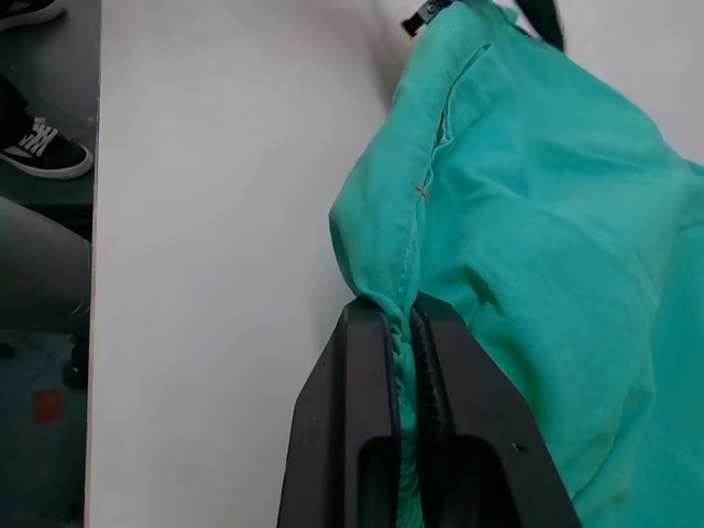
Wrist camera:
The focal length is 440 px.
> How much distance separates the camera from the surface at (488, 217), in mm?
122mm
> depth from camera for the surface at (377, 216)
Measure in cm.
9.3cm
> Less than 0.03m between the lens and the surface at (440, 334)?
nope
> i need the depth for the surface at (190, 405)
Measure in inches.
6.7in
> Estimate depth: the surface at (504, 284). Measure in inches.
4.4in
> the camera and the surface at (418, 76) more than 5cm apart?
yep
